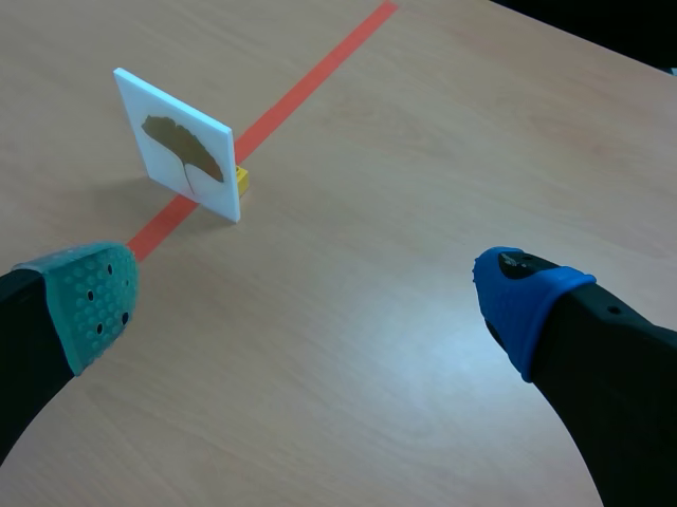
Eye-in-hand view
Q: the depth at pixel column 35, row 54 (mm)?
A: 410
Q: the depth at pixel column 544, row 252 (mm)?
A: 362
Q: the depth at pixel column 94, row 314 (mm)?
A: 96
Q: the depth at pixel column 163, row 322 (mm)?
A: 295
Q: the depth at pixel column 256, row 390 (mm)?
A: 280
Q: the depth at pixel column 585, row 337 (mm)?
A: 78
